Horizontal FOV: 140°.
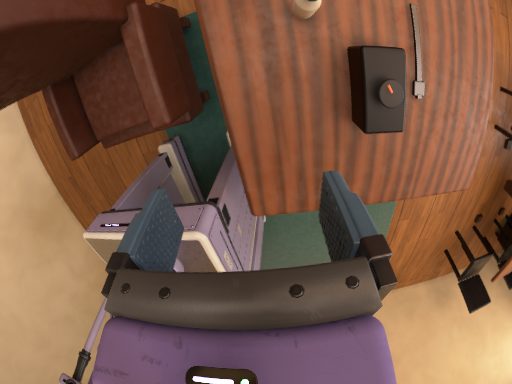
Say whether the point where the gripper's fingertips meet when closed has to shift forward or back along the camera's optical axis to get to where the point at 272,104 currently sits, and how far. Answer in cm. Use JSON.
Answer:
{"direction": "forward", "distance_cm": 31.5}

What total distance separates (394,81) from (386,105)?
0.049 metres

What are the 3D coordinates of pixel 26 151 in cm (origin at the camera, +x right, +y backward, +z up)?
(-273.1, -137.9, 48.2)

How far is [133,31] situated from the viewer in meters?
0.449

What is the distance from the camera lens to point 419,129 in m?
0.424

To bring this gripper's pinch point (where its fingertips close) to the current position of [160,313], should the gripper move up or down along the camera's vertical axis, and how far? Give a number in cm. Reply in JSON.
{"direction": "down", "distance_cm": 3.2}

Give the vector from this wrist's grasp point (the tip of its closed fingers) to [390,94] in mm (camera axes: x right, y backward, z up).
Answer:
(251, -167, 184)

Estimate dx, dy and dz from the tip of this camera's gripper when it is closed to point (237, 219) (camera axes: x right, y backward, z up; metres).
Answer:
(-0.074, -0.778, -0.113)

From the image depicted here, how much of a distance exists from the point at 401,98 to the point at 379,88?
0.051 m

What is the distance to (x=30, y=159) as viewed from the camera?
4.745 feet

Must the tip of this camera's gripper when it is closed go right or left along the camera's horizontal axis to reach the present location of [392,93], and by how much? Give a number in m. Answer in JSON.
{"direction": "right", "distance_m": 0.255}

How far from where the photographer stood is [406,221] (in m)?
1.647

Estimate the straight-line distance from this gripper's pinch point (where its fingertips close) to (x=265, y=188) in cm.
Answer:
45.7

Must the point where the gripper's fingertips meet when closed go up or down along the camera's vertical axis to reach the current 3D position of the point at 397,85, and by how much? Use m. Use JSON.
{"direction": "up", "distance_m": 0.200}

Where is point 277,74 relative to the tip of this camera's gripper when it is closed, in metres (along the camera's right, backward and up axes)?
(0.053, -0.272, 0.261)

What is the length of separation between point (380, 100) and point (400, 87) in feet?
0.166

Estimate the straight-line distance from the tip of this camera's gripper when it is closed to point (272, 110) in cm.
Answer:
37.9

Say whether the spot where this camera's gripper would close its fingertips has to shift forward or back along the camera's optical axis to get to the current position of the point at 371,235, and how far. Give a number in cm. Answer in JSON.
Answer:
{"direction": "back", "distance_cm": 5.5}

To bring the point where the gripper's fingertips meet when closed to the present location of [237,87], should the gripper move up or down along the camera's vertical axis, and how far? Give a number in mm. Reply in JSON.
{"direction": "up", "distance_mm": 240}

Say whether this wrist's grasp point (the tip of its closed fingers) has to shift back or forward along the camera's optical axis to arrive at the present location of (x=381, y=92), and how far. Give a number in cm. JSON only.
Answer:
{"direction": "forward", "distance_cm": 16.8}
